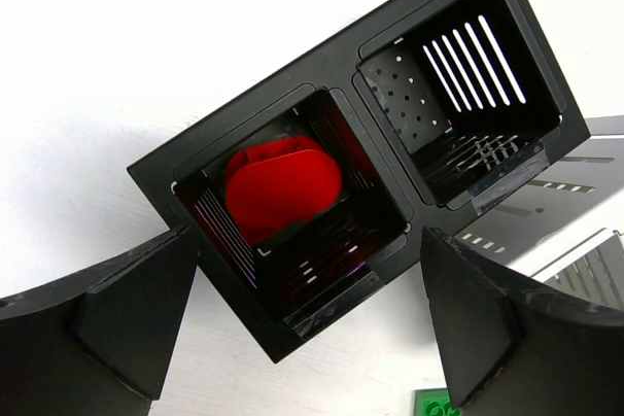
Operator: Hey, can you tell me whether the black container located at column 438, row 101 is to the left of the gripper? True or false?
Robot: false
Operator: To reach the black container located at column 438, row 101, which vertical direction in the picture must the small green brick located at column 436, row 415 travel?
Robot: up
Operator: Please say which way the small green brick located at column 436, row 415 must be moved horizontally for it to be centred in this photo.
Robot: left
